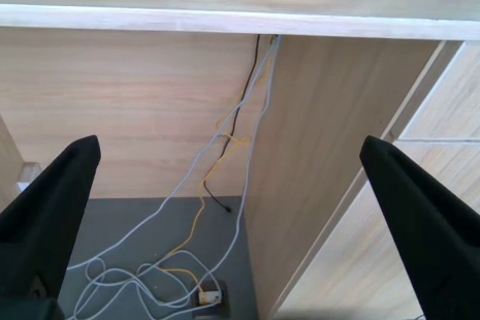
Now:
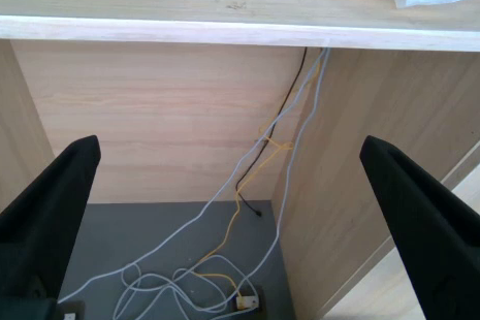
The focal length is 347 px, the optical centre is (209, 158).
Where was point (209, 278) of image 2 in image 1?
[172, 273]
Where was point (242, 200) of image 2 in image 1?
[209, 196]
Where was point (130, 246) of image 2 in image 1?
[96, 240]
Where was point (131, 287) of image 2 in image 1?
[94, 282]
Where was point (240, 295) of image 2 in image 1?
[201, 290]
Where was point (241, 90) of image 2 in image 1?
[197, 84]
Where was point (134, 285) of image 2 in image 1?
[98, 280]
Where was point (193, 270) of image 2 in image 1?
[157, 265]
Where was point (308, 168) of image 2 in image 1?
[266, 163]
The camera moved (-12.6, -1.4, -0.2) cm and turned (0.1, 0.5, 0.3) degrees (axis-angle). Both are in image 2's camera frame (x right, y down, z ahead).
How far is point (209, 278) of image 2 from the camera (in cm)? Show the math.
Same point in image 1: (172, 273)
Lens distortion: small
Without the rotation = (172, 273) rotated by (-0.1, -0.5, -0.3) degrees = (170, 274)
Parallax in x = 170 - 209 = -39 px
Pixels from centre = 170 - 209 = -39 px
Depth = (focal length × move right - pixels from centre × move ahead) / parallax = (347 × (-12.6) - (-39) × (-0.2)) / (-39) = (-4372.2 - 7.8) / (-39) = -4380 / (-39) = 112.3 cm
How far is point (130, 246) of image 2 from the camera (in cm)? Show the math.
Same point in image 1: (96, 240)
Lens distortion: small
Without the rotation = (96, 240) rotated by (-0.1, -0.5, -0.3) degrees = (93, 241)
Parallax in x = 93 - 130 = -37 px
Pixels from centre = 93 - 209 = -116 px
Depth = (focal length × move right - pixels from centre × move ahead) / parallax = (347 × (-12.6) - (-116) × (-0.2)) / (-37) = (-4372.2 - 23.2) / (-37) = -4395.4 / (-37) = 118.8 cm
